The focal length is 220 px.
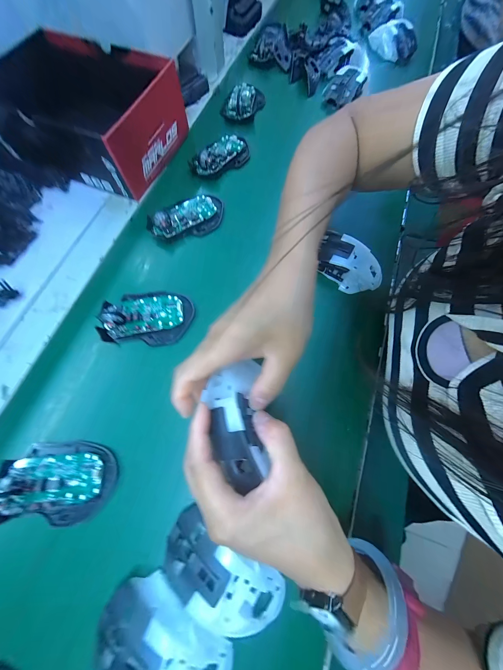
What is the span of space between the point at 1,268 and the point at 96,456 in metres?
0.29

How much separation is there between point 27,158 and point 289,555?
600 millimetres

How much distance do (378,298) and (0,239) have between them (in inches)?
21.10

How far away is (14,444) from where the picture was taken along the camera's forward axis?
242mm

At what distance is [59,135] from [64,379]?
323 millimetres

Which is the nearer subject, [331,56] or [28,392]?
[28,392]

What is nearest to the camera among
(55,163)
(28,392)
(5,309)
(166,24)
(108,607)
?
(108,607)

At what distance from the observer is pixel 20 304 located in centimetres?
29.8

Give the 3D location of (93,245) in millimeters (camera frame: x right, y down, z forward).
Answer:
(-234, -134, 332)

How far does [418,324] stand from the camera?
0.20 m

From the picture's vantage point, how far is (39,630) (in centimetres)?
20.3

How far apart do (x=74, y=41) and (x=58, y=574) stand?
2.401ft

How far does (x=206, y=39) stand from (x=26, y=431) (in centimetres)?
71.9

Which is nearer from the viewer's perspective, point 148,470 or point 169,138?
point 148,470

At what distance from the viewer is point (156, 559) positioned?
0.22 metres

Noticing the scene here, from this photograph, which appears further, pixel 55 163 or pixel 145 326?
pixel 55 163

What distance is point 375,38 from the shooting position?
48.2 centimetres

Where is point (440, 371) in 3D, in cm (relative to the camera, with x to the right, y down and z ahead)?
(15.1, 3.0, 17.9)

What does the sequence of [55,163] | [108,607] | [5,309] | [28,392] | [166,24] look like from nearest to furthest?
[108,607], [28,392], [5,309], [55,163], [166,24]

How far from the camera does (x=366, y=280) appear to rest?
0.30 m

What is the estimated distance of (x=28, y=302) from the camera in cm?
30.0

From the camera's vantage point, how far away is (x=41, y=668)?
0.628 ft

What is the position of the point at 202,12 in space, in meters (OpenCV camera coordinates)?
(-0.087, -0.567, 0.393)
